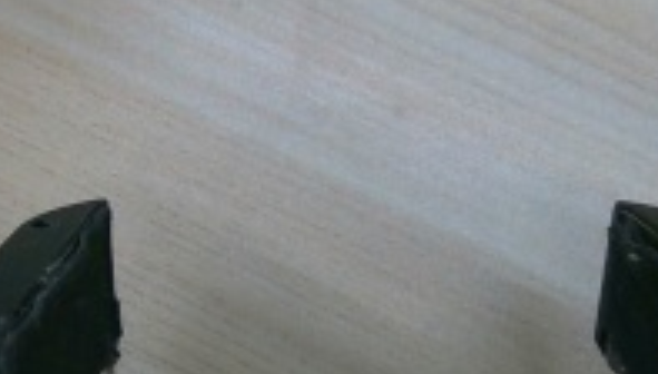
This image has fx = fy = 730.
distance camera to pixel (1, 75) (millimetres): 132
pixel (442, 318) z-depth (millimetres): 120
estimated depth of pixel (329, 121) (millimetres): 130
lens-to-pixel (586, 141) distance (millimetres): 129
